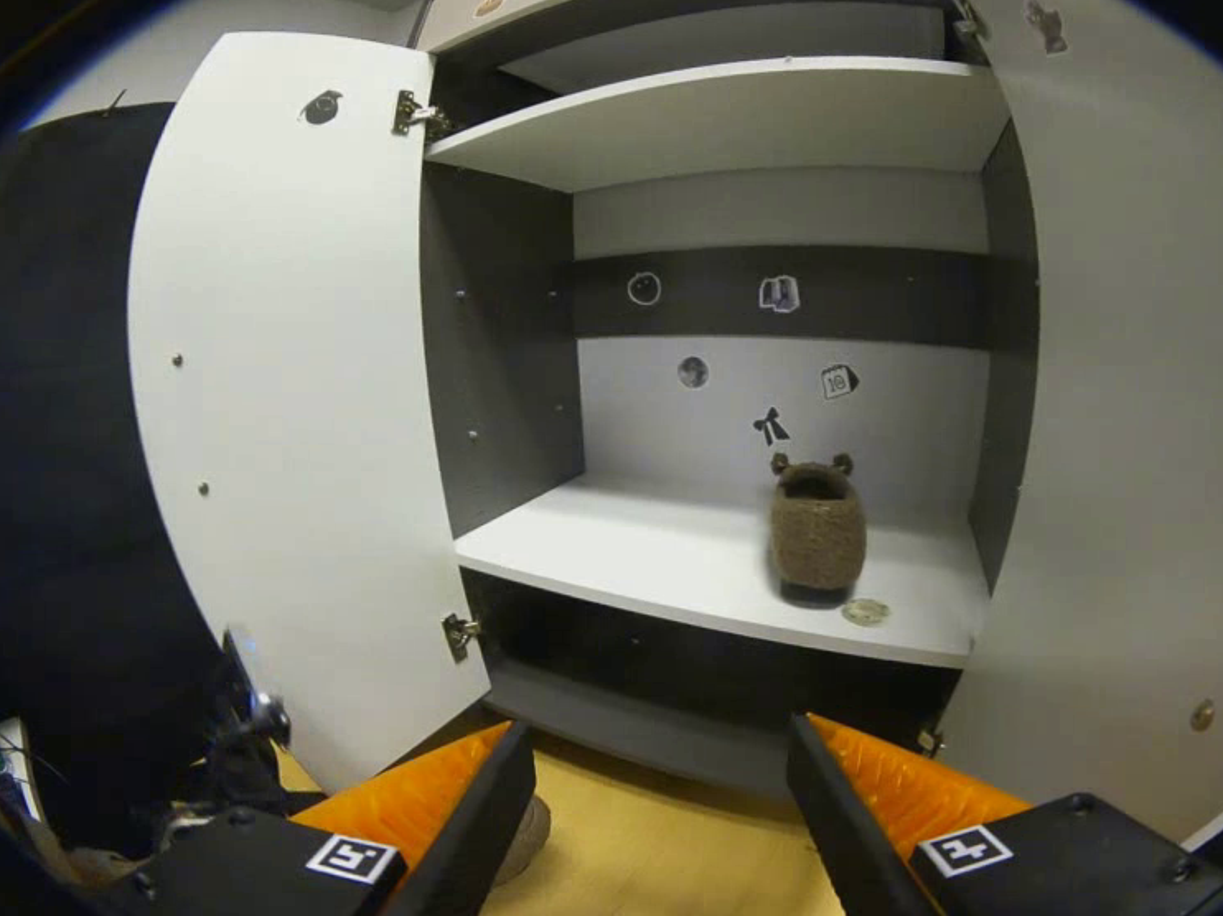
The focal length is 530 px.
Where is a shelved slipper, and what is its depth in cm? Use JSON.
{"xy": [820, 532], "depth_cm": 37.8}
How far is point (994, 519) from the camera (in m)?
0.400
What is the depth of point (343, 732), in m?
0.375
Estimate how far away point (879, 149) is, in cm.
38.3
